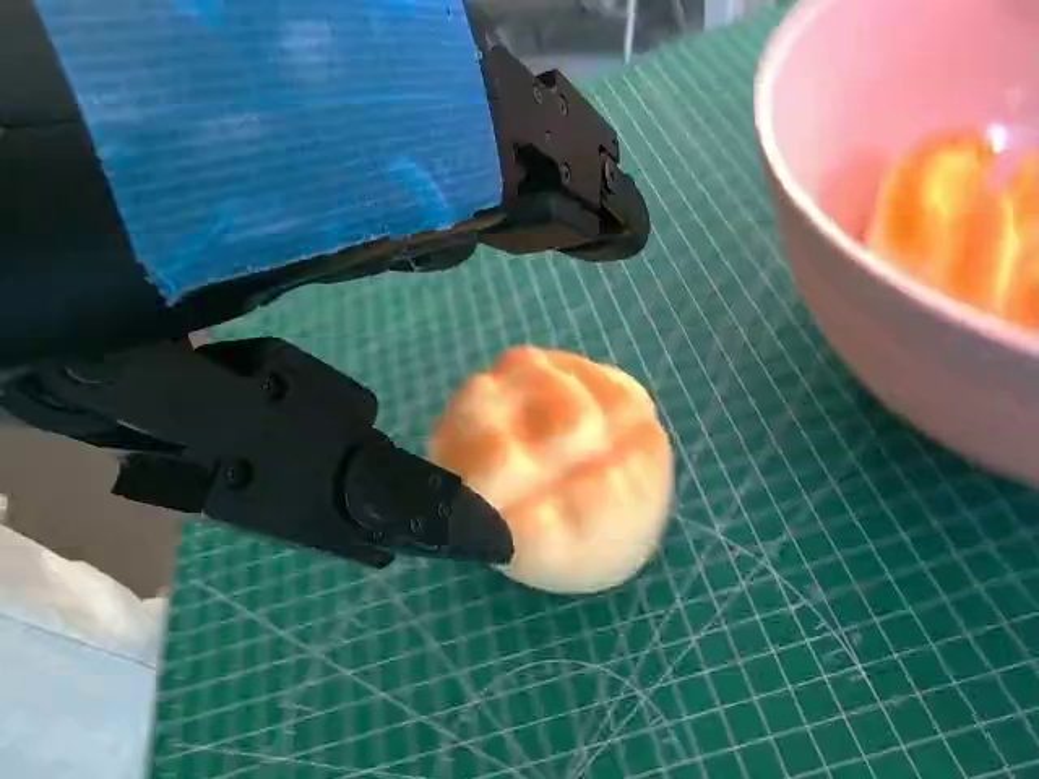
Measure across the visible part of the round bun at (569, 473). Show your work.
Actual size ≈ 7.3 cm
Edge pixels: (498, 362), (634, 574)
Size in the image = √((634 − 498)² + (574 − 362)²) = 252 px
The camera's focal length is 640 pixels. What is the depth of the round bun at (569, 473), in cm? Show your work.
Distance from the camera = focal length × actual size ÷ size in the image = 640 × 7.3 ÷ 252 = 18.5 cm
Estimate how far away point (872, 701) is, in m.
0.161
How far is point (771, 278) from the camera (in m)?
0.252
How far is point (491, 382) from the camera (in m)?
0.190
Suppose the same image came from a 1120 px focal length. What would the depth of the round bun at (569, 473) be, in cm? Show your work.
Distance from the camera = focal length × actual size ÷ size in the image = 1120 × 7.3 ÷ 252 = 32.4 cm
